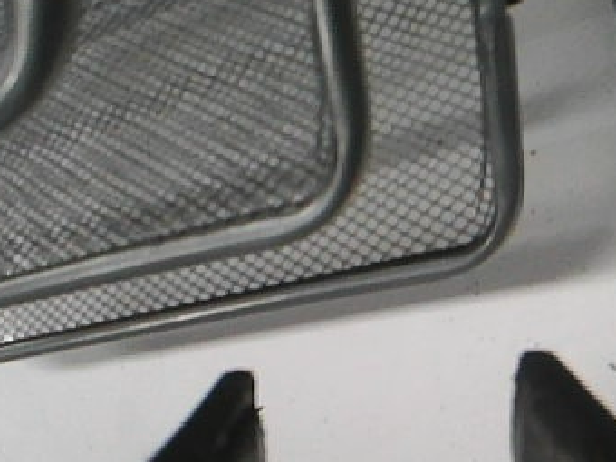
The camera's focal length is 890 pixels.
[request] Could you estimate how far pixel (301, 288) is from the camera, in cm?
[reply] 22.5
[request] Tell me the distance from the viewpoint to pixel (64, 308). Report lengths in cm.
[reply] 28.9
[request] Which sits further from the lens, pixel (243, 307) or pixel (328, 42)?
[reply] pixel (243, 307)
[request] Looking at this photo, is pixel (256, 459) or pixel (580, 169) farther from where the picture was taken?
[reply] pixel (580, 169)
